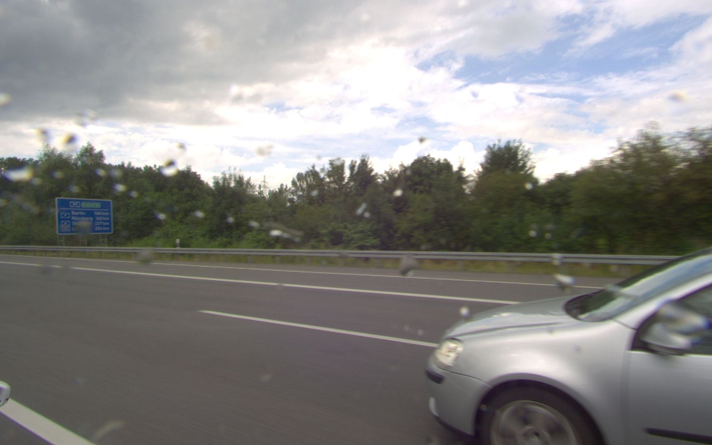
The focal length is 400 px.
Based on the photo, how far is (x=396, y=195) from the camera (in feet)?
111

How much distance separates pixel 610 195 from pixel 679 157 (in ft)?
12.7

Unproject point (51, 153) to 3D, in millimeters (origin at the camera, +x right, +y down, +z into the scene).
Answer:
(-45682, -9926, 60007)

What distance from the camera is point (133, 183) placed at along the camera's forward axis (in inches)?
2101

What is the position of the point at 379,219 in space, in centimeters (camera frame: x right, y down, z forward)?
(188, -20, 3143)

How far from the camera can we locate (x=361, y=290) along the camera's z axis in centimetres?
1086

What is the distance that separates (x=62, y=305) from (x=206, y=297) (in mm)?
3033

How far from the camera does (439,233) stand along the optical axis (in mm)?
27827

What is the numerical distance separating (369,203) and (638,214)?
700 inches

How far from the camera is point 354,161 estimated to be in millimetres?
49012

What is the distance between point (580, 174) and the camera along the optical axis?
24321 millimetres

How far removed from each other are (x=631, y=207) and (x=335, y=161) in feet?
106

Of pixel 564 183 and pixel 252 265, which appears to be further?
pixel 564 183

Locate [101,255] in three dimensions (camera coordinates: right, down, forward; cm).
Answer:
(-1852, 231, 2895)

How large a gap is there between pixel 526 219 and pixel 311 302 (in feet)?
68.1

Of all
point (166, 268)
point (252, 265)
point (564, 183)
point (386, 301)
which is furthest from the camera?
point (564, 183)

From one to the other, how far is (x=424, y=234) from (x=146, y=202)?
1435 inches

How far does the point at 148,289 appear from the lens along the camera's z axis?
11.6 m

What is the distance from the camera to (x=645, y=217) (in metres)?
21.4

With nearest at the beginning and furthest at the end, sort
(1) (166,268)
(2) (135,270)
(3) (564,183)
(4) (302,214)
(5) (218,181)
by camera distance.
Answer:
(2) (135,270), (1) (166,268), (3) (564,183), (4) (302,214), (5) (218,181)

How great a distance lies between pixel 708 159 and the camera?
68.4ft

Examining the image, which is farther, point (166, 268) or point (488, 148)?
point (488, 148)
